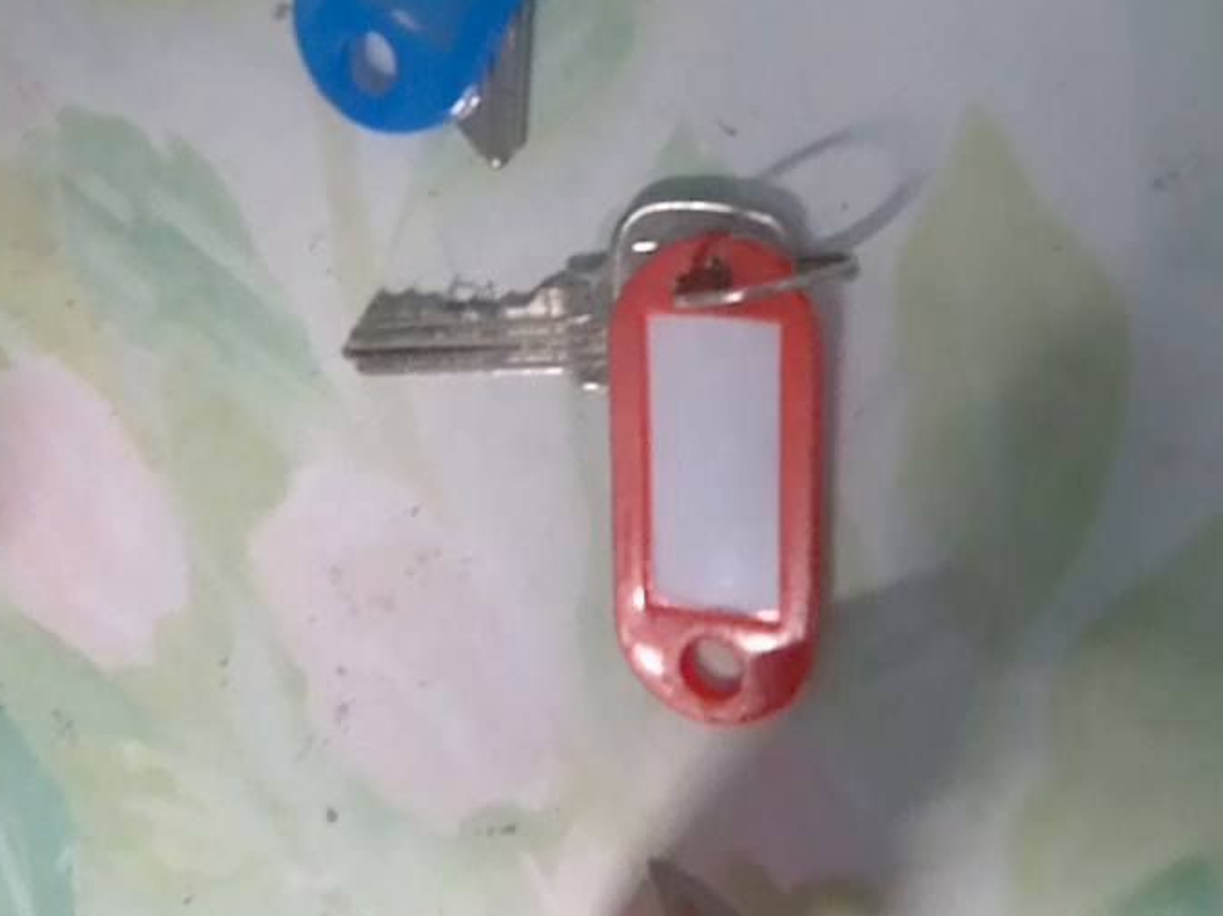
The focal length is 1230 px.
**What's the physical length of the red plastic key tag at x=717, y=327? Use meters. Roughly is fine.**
I'd put the red plastic key tag at x=717, y=327 at 0.05 m.

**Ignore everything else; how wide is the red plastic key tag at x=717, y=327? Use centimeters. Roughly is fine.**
Approximately 2 cm.

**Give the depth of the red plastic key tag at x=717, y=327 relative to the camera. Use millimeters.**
Its depth is about 123 mm.

